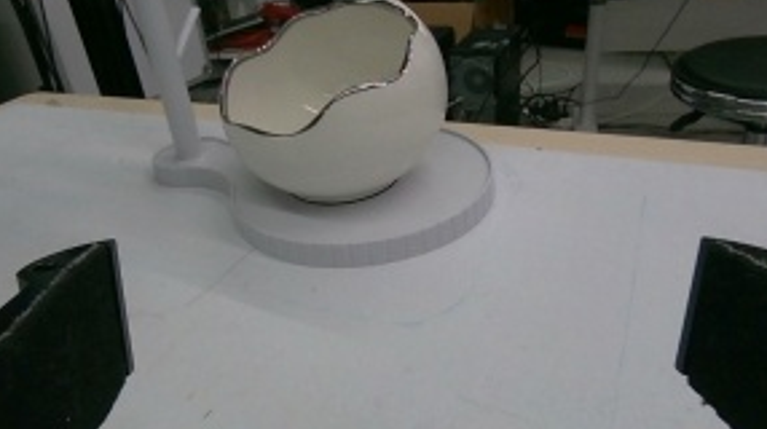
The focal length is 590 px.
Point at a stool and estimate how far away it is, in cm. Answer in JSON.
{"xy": [765, 81], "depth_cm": 94.1}
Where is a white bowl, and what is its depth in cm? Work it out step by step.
Position in the image: (371, 116)
Opposite edges: (249, 170), (430, 35)
Size in the image = √((430 - 249)² + (170 - 35)²) = 226 px
Actual size ≈ 12.3 cm
Distance = focal length · actual size / size in the image = 590 · 12.3 / 226 = 32.1 cm
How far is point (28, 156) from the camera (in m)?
0.517
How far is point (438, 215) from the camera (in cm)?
32.2
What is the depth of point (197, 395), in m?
0.250
